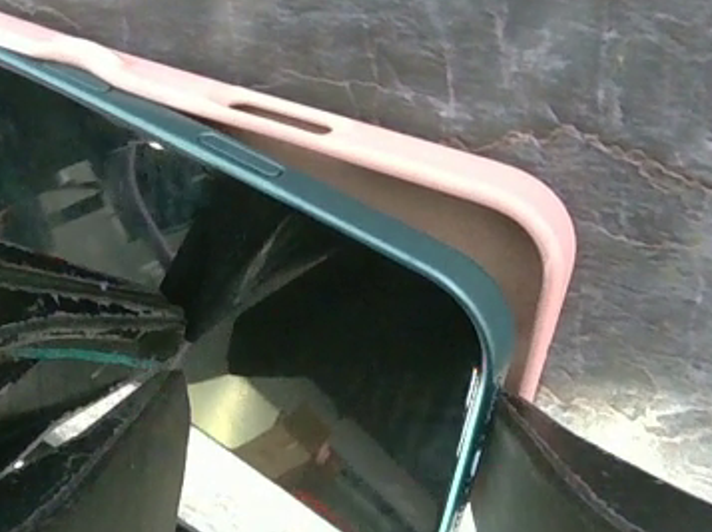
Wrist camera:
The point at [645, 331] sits 13.1 cm from the camera.
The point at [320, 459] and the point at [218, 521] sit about 8.6 cm from each other.
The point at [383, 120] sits 13.5 cm from the camera.
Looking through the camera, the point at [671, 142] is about 11.5 cm away.
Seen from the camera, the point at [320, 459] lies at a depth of 14.8 cm.
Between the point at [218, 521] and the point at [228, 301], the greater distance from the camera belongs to the point at [218, 521].
